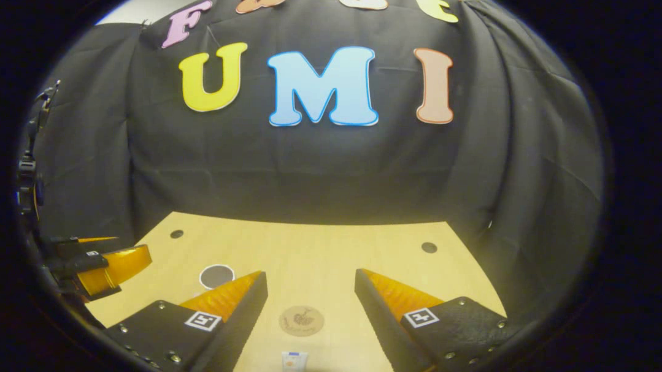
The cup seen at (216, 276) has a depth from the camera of 32.8 centimeters.
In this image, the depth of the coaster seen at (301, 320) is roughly 30.6 centimeters.
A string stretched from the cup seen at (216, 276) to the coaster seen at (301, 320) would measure 20.7 centimeters.
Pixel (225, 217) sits 76.3 centimeters from the camera.
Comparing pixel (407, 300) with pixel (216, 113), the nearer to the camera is pixel (407, 300).
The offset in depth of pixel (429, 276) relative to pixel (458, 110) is -13.8 centimeters.
